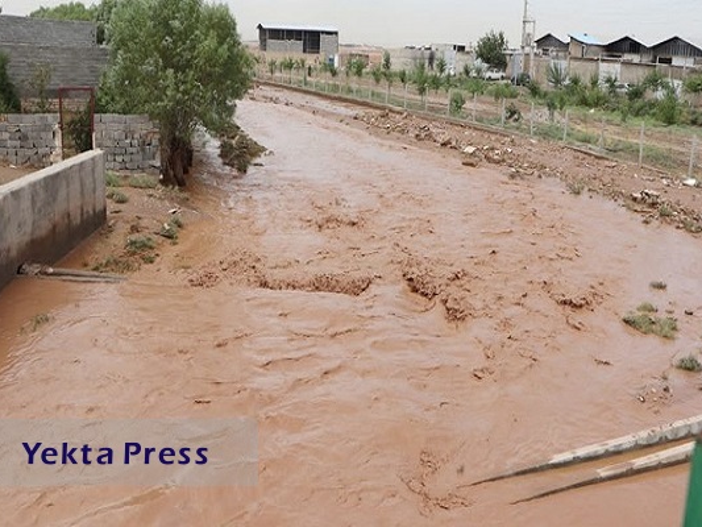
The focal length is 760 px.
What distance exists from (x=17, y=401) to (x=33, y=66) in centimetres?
1195

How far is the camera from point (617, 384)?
8442mm

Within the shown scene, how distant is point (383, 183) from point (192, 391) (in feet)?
42.2

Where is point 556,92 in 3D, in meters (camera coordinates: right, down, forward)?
(10.79, -8.96, 39.70)

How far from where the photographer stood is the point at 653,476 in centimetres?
558

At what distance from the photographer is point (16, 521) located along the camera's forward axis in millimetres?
5459

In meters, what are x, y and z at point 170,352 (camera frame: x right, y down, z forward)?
(-2.01, 0.99, 8.50)

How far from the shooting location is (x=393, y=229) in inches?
585

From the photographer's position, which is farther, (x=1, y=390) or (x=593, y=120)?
(x=593, y=120)

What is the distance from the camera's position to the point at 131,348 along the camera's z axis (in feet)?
28.0

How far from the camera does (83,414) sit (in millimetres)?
6937

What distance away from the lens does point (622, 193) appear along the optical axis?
18.7 meters

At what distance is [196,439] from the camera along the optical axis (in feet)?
21.8

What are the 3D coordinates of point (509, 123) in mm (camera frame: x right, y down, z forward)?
(6467, -5738, 30955)

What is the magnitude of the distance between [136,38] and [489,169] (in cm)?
1066

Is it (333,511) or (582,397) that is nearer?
(333,511)

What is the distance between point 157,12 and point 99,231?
562cm

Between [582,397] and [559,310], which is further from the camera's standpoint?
[559,310]

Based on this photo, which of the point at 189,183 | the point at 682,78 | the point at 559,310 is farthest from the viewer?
the point at 682,78

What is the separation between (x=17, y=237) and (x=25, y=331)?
161 centimetres

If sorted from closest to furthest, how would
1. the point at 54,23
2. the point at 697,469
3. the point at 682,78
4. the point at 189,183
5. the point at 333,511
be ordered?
the point at 697,469 → the point at 333,511 → the point at 189,183 → the point at 54,23 → the point at 682,78

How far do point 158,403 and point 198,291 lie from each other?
3.53m

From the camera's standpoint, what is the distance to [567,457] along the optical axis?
6.09 meters
